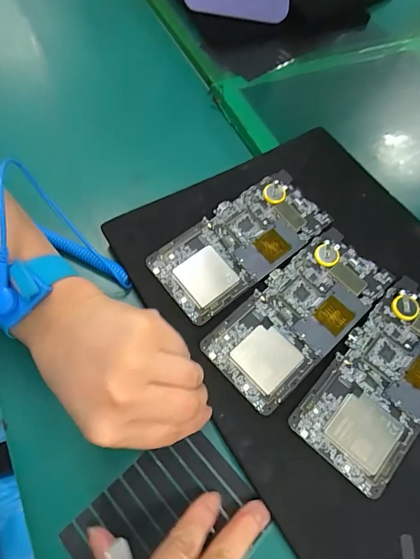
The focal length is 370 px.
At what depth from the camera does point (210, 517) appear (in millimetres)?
229

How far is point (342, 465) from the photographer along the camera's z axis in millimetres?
239

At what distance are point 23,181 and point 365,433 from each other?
290 millimetres

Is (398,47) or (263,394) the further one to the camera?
(398,47)

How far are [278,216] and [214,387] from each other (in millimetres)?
156

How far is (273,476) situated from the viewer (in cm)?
24.0

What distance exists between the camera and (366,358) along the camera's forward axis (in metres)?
0.268

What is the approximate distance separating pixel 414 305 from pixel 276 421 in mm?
140

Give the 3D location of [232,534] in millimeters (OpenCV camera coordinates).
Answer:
(14, 155, 220)

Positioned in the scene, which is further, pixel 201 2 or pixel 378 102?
pixel 378 102

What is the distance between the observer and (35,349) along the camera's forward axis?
0.723ft

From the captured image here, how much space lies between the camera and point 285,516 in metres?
0.231

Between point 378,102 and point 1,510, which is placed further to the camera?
point 378,102

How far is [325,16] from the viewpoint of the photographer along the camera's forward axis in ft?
1.548

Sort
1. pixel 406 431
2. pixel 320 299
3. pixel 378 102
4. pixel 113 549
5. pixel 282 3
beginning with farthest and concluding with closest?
1. pixel 378 102
2. pixel 282 3
3. pixel 320 299
4. pixel 406 431
5. pixel 113 549

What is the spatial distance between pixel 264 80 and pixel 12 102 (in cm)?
139.2

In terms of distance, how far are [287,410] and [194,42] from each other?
427 mm

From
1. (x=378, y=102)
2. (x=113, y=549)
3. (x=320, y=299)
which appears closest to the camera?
(x=113, y=549)

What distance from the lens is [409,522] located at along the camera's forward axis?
227 mm

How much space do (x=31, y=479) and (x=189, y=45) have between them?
47.9 centimetres

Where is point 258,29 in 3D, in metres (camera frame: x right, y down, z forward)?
(0.061, -0.309, 0.451)

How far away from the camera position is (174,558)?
196 millimetres

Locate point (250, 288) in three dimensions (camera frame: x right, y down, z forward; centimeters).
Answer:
(3.3, 0.8, 29.7)
